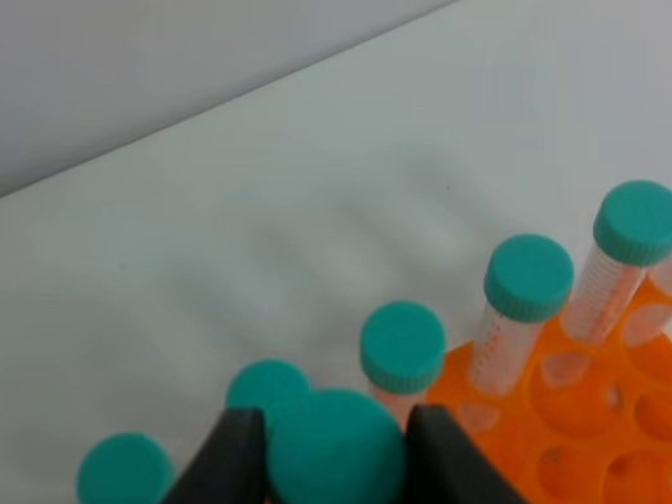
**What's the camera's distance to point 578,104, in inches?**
15.2 inches.

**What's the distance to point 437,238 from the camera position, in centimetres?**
It's 34.5 centimetres away.

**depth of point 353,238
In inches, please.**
Roughly 13.6 inches.

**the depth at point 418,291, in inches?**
That's 13.0 inches.

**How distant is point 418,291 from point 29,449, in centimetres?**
Roughly 16.6 centimetres.

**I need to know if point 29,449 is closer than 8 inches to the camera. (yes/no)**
no

